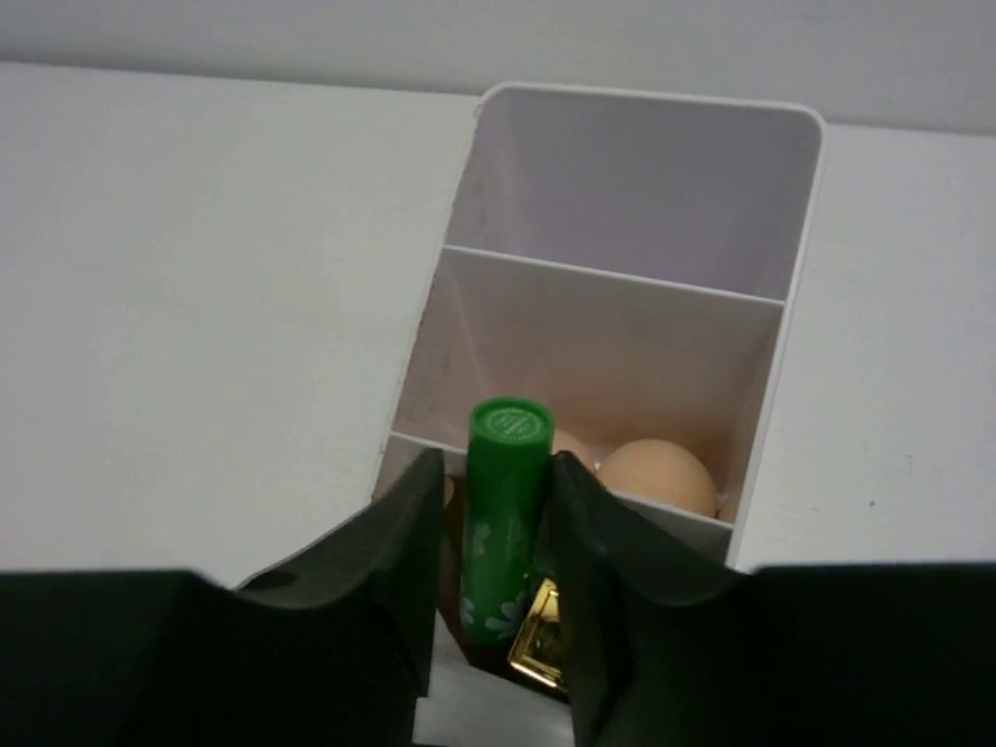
Would a 3cm gap between the fingers be wide enough for the green tube at pixel (509, 427)?
[A] No
[B] Yes
Answer:
B
Using the green tube at pixel (509, 427) as the anchor, which vertical direction in the image is the compartment box at pixel (613, 284)? Select up or down.
[A] down
[B] up
Answer:
B
